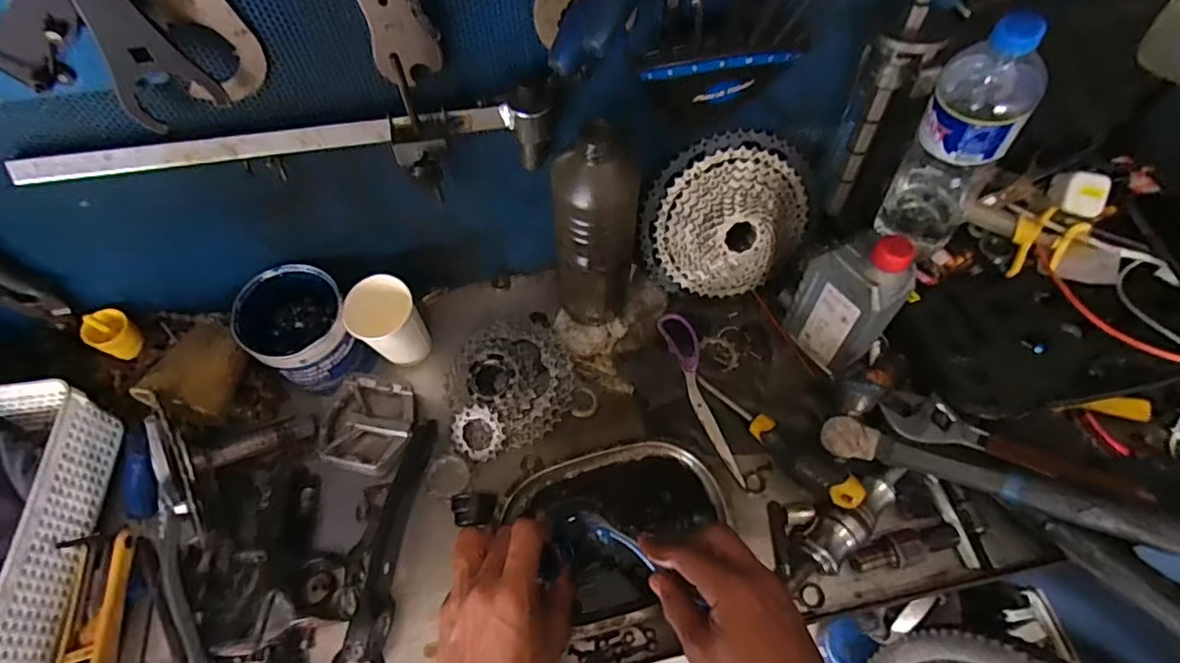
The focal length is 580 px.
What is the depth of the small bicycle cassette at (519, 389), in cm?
60.8
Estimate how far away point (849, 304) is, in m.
0.537
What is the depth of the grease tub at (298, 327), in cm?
60.1
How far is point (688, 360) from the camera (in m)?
0.607
